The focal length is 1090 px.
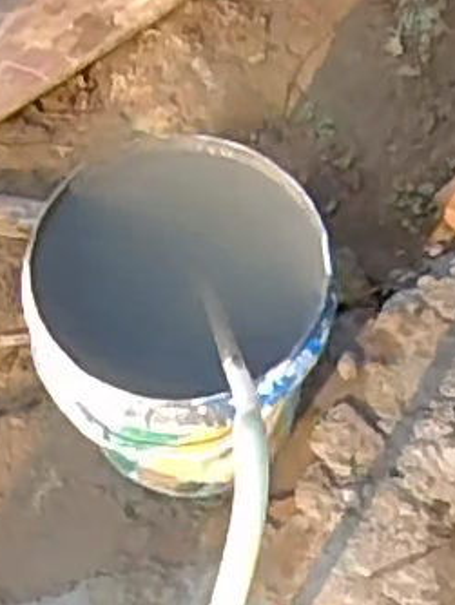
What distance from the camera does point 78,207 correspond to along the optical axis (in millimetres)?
1125

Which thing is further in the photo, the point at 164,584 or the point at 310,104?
the point at 310,104

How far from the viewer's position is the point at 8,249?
1556 millimetres

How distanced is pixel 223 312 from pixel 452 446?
0.43 m

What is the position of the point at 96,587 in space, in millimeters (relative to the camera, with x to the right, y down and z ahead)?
(-158, 345, 1299)

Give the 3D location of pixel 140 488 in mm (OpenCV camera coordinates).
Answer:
(-110, 234, 1360)

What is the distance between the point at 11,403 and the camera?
1.45 meters

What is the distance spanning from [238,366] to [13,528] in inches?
18.10

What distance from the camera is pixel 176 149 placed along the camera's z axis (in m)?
1.15

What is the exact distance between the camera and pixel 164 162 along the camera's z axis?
1144 millimetres

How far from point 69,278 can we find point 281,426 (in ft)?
1.41

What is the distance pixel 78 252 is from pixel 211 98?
0.64 meters

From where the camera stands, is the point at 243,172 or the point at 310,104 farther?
the point at 310,104

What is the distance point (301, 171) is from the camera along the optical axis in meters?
1.61

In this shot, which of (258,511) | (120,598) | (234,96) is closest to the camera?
(258,511)

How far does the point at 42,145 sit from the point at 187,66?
250 mm

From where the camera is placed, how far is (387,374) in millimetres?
1438

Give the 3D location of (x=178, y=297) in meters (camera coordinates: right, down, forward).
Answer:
(-0.049, -0.004, 1.094)

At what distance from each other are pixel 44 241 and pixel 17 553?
16.92 inches

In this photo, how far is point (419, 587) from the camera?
1.27 m

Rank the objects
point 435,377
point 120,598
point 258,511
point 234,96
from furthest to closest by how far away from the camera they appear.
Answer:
1. point 234,96
2. point 435,377
3. point 120,598
4. point 258,511

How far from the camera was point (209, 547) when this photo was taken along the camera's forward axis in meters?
1.31

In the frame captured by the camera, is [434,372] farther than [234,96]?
No
